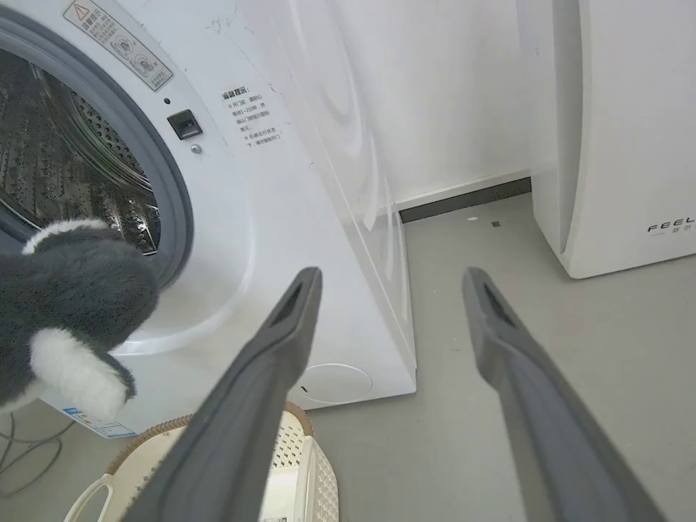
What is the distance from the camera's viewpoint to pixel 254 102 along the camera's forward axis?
29.1cm

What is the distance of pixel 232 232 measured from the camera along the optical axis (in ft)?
1.31

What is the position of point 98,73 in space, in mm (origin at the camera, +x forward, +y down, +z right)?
(309, -156, -207)

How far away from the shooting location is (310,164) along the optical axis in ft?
1.05

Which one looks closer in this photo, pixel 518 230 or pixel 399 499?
pixel 399 499

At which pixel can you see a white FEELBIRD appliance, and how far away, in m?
(649, 131), 0.409 m

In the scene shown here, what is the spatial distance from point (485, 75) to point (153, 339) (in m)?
0.76

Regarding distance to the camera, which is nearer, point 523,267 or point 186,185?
point 186,185

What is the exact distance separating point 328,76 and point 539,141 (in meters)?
0.36

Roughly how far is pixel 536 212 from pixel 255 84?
0.62 meters

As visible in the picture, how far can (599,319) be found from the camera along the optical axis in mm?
542

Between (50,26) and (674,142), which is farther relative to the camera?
(674,142)

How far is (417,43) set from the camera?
68.6 centimetres

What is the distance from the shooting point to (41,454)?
80.0cm

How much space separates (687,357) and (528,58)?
0.49 m

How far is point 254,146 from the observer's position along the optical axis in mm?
314

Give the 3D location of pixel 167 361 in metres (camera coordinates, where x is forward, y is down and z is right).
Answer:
(0.528, 0.141, -0.252)

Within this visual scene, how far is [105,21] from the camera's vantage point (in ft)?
0.93
